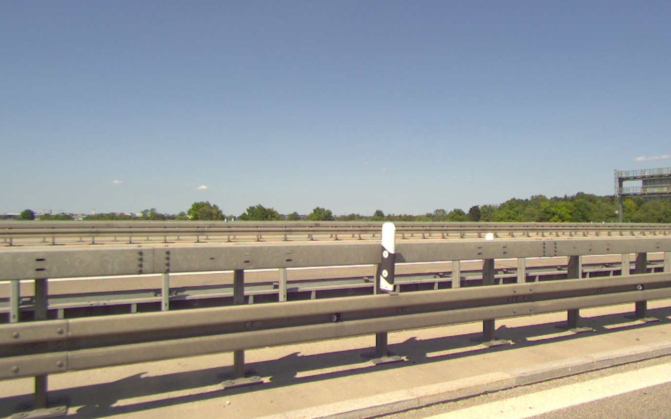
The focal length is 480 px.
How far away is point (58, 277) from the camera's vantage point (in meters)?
3.18

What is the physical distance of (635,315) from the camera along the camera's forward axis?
5490mm

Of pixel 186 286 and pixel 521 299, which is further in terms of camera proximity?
pixel 186 286

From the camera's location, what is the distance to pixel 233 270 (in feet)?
12.1

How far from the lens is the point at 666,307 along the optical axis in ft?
21.7

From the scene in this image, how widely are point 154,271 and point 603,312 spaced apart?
5721mm

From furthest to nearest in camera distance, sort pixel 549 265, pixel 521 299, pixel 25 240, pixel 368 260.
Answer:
pixel 25 240 → pixel 549 265 → pixel 521 299 → pixel 368 260

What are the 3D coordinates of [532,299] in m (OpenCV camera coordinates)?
(2.02, 0.88, 4.77)

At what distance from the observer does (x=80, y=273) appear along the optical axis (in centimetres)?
324

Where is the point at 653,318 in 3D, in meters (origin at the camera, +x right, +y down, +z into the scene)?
(4.11, 1.35, 5.96)

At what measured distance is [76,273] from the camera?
323 centimetres

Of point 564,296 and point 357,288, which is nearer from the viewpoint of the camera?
point 564,296

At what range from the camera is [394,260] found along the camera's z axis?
4.25 metres

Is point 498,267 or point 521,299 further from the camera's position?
point 498,267

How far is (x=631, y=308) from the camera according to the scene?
19.7 ft

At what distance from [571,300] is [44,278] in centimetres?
477

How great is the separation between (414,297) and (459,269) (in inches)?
74.9

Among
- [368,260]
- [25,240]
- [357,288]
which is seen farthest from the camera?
[25,240]

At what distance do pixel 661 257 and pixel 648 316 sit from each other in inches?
160

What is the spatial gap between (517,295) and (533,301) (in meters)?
0.18

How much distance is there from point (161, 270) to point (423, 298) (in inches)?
257

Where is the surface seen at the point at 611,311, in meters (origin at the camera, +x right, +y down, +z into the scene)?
(3.75, 1.34, 6.30)

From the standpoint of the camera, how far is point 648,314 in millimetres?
6124
